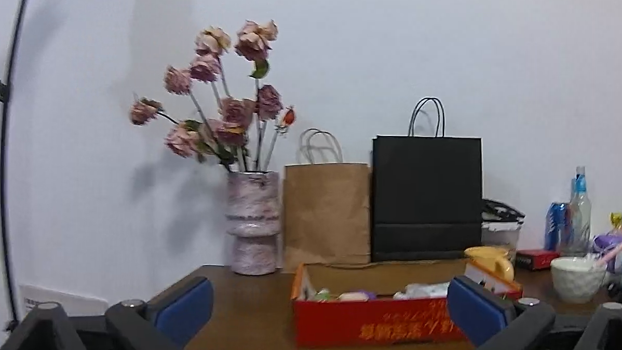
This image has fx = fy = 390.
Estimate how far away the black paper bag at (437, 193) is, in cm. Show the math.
True span ≈ 26.6 cm
Edges: (369, 195), (482, 192)
Span in the image = √((482 - 369)² + (195 - 192)²) = 113 px
Depth = focal length · true span / span in the image = 390 · 26.6 / 113 = 91.8 cm
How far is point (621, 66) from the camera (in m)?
0.946
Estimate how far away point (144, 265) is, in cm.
100.6
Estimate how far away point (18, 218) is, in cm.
101.6
